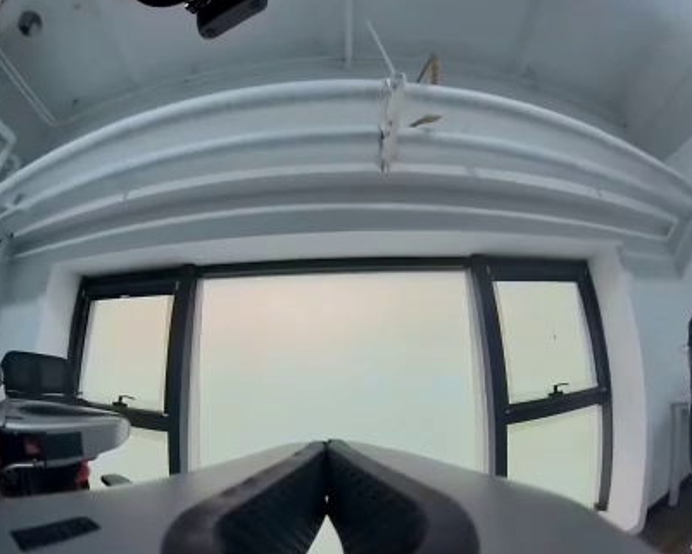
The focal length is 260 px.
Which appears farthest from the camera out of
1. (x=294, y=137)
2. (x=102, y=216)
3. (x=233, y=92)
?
(x=102, y=216)

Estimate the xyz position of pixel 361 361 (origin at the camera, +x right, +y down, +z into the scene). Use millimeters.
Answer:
(87, 450, 1340)

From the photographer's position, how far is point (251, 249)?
133.6cm

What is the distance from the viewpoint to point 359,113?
0.911 meters

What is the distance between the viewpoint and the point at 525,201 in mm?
1408

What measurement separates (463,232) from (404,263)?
38.8 centimetres

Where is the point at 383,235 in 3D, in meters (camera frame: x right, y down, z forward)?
(0.188, -0.207, 1.297)

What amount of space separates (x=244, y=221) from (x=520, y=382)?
5.826ft

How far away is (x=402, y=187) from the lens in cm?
134.8

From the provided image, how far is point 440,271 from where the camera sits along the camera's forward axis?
1577mm

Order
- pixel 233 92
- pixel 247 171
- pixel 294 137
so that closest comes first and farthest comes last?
pixel 233 92 < pixel 294 137 < pixel 247 171

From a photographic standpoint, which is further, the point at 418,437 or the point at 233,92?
the point at 418,437

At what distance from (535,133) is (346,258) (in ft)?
3.731

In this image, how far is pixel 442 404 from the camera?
1.268 m

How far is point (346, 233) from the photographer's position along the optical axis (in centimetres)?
127.2

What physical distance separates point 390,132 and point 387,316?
922 millimetres

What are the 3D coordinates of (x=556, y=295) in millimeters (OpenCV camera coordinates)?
(1440, 88, 1536)

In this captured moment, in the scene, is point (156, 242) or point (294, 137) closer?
point (294, 137)

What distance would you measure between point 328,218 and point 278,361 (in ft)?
2.597

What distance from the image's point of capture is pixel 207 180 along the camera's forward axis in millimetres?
1158

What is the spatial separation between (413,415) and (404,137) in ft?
4.330

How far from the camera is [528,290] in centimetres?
153.6

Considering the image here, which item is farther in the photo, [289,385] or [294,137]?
[289,385]
